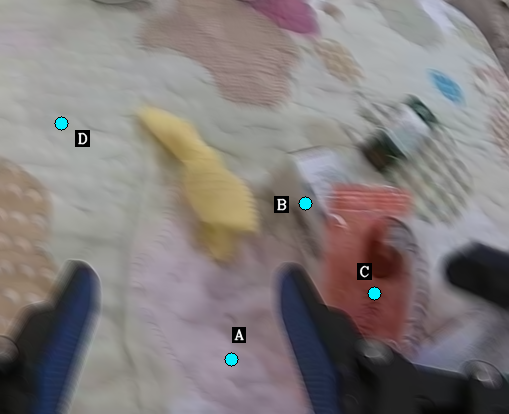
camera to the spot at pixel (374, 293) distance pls 16.7 cm
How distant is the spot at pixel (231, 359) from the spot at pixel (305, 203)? 8.2 cm
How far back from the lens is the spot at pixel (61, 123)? 19.6 cm
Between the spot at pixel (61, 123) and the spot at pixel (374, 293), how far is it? 18.1 cm
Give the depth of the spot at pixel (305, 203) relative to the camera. 19.5 cm
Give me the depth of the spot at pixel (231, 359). 17.3 cm
